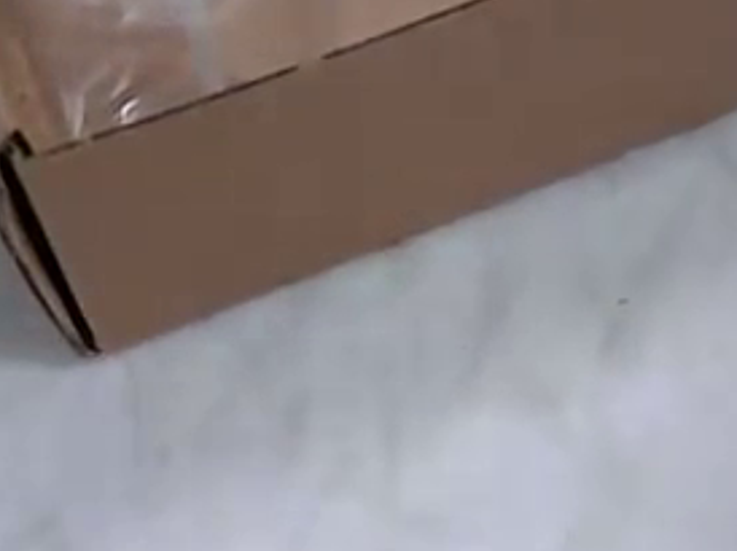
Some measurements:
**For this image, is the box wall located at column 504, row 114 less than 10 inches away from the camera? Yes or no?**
yes

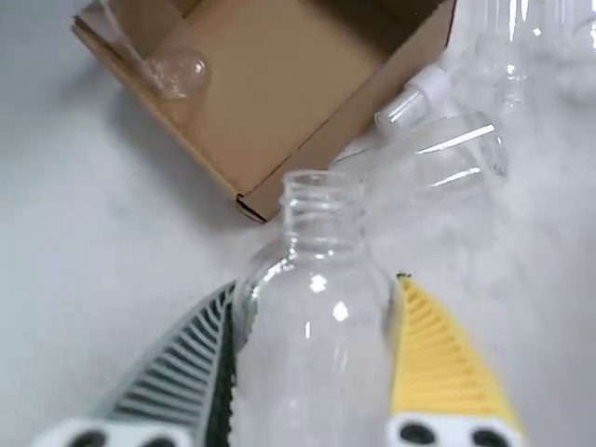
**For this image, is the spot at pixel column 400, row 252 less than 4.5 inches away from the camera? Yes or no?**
no

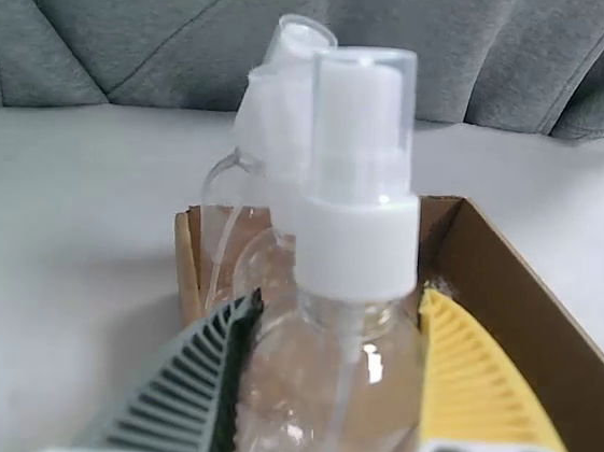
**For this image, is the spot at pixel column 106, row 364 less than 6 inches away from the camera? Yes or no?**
no

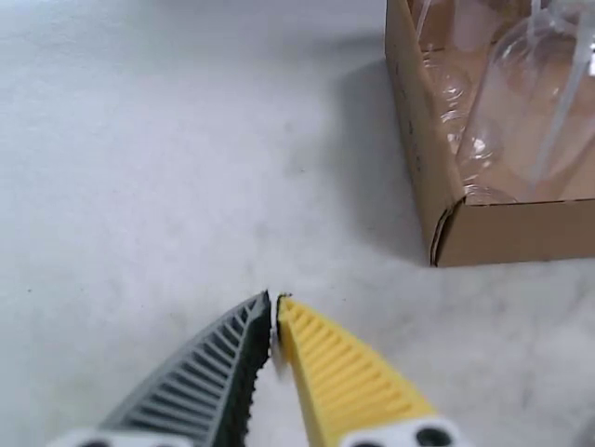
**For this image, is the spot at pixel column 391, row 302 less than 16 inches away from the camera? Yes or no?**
yes

